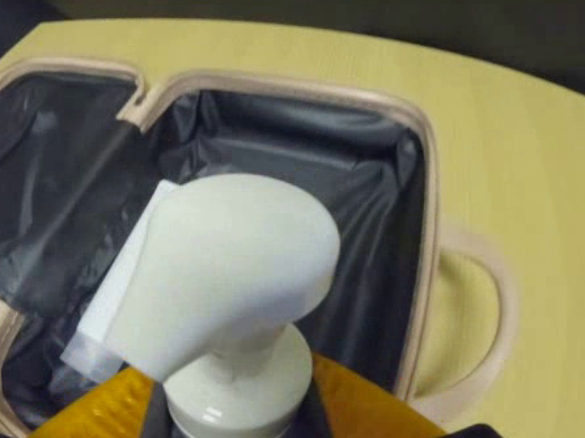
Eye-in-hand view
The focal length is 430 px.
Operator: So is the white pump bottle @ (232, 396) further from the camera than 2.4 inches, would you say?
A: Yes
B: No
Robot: A
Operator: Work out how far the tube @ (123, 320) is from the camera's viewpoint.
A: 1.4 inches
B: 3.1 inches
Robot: B
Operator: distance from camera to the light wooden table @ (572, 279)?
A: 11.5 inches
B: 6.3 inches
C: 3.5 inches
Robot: A
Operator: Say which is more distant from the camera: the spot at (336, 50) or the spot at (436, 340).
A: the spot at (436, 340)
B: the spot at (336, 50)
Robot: B
